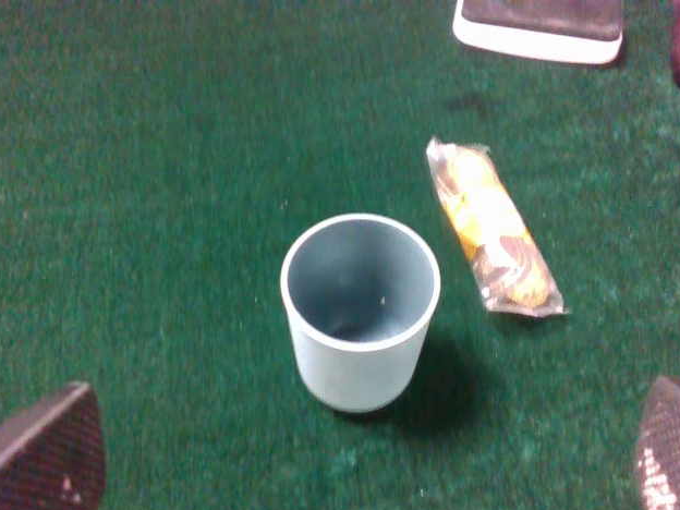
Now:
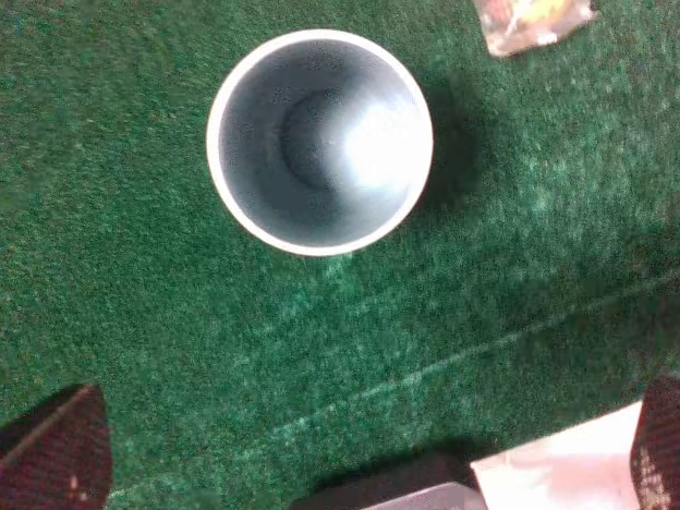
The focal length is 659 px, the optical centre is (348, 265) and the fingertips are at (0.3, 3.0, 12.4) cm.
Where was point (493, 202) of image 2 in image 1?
[485, 441]
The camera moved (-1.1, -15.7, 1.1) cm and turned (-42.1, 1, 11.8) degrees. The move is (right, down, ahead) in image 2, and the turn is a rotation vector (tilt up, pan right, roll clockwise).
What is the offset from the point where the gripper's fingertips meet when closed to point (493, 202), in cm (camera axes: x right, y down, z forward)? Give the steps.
In image 1: (485, 441)
Lens distortion: small
Without the rotation = (485, 441) rotated by (42.1, -1, -11.8) degrees = (467, -105)
Parallax in y = -105 - 202 = -307 px
Pixels from centre = -105 - 265 = -370 px
Depth = (focal length × move down - pixels from centre × move ahead) / parallax = (659 × (-15.7) - (-370) × 1.1) / (-307) = (-10346.3 - (-407)) / (-307) = -9939.3 / (-307) = 32.4 cm
Right of the camera = (x - centre x) × depth / focal length = (493 - 348) × 32.4 / 659 = 7.1 cm
Down from the camera = (y - centre y) × depth / focal length = (202 - 265) × 32.4 / 659 = -3.1 cm
From the fingertips = (right, down, depth) - fingertips = (7.1, -3.1, 32.4) - (0.3, 3.0, 12.4) = (6.8, -6.1, 20.0) cm
Would closing now pinch that exact spot? no
